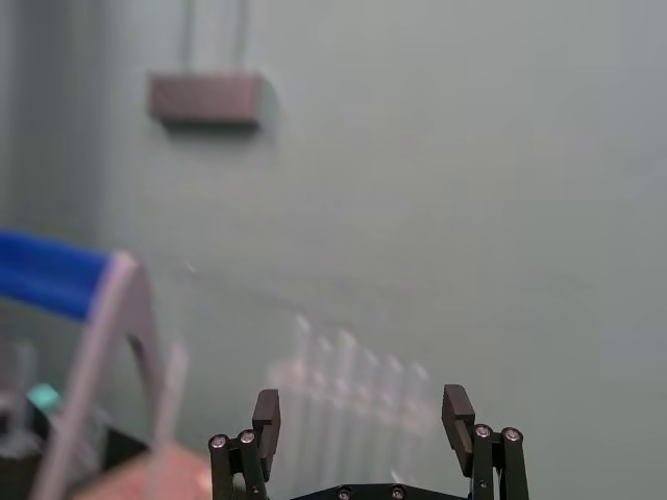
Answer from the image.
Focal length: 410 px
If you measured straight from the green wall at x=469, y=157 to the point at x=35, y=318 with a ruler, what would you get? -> 1.100 m
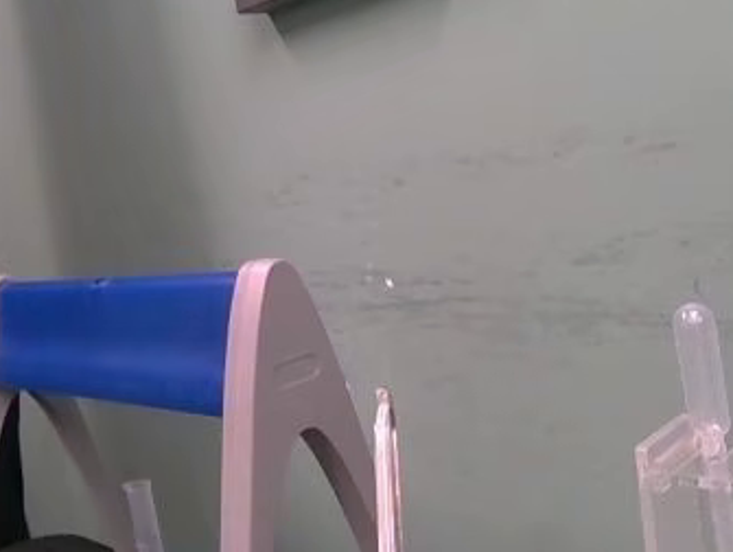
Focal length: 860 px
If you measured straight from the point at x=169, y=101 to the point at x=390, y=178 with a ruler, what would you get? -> 0.359 m
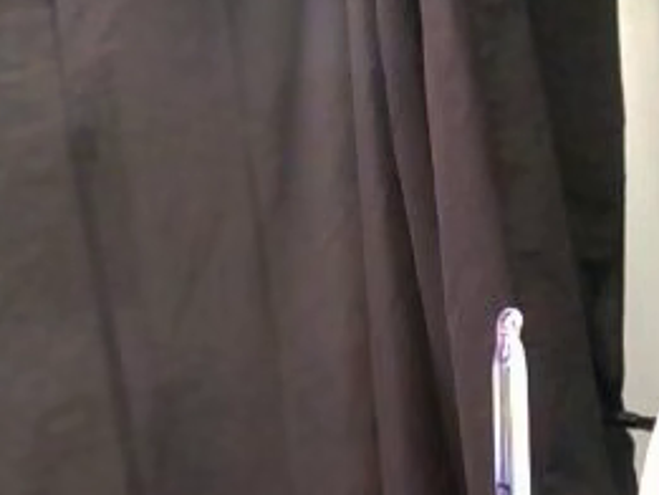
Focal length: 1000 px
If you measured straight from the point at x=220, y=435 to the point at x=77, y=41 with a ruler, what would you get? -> 0.477 m
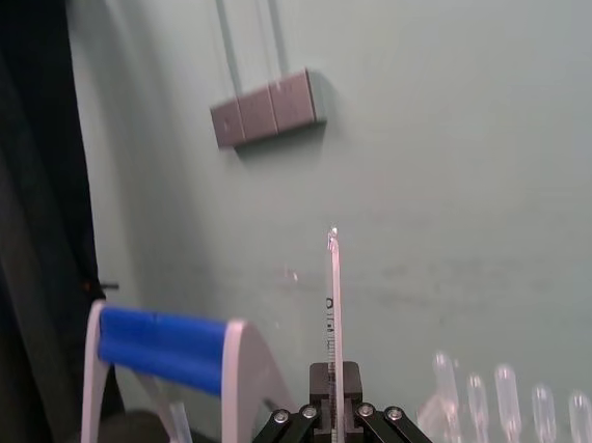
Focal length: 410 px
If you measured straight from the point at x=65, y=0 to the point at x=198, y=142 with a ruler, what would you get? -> 0.652 m
